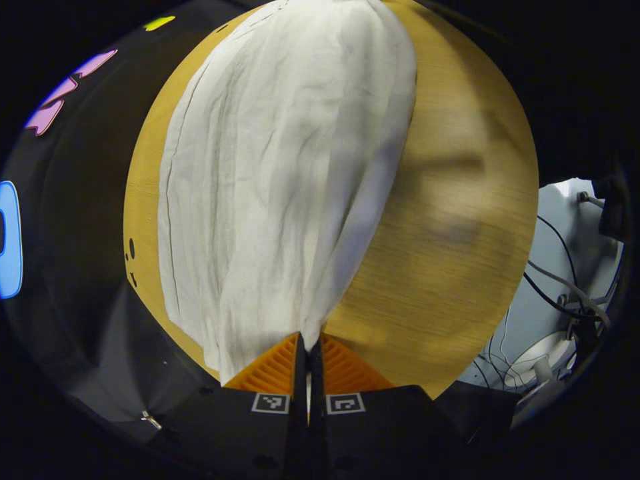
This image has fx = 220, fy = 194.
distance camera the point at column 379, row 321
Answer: Estimated at 118 millimetres.
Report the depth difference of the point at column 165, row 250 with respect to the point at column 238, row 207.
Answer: About 89 millimetres further away.
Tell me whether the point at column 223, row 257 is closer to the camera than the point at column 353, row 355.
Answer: No
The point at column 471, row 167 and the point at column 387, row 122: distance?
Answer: Roughly 53 millimetres.
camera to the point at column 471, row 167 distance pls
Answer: 84 millimetres.
